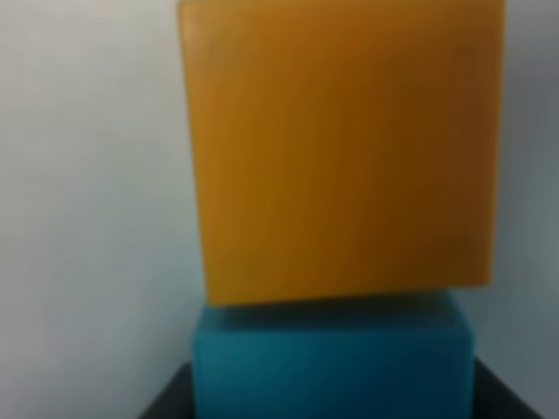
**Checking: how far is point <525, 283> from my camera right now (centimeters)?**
~14.3 centimeters

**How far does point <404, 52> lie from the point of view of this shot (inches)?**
~3.6 inches

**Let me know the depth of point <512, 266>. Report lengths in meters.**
~0.142 meters

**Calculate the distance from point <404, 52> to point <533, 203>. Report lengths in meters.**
~0.063 meters

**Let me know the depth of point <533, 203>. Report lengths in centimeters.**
~13.7 centimeters

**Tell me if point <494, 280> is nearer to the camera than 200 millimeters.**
yes

